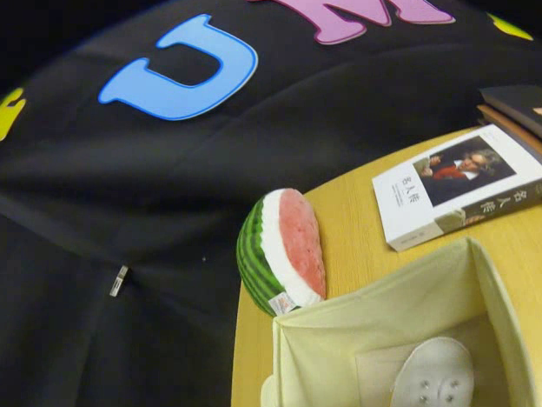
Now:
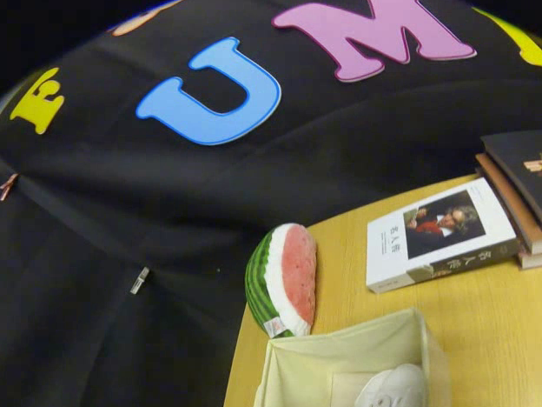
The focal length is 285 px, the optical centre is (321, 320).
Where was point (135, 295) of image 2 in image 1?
[115, 297]
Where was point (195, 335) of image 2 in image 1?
[188, 333]
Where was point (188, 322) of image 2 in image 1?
[178, 319]
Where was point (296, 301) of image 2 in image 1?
[304, 270]
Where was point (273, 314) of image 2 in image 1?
[277, 289]
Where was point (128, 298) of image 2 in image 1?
[108, 302]
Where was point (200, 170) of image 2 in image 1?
[172, 147]
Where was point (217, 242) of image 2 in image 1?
[199, 226]
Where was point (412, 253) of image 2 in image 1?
[435, 200]
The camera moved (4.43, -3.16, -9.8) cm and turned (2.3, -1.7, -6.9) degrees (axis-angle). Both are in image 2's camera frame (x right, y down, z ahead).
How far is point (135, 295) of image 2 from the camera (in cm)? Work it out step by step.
Same point in image 1: (115, 297)
Lens distortion: too large to triangulate
Depth by eye ≈ 87.2 cm
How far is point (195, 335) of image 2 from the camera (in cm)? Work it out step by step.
Same point in image 1: (188, 333)
Lens distortion: too large to triangulate
Depth by eye ≈ 103.3 cm
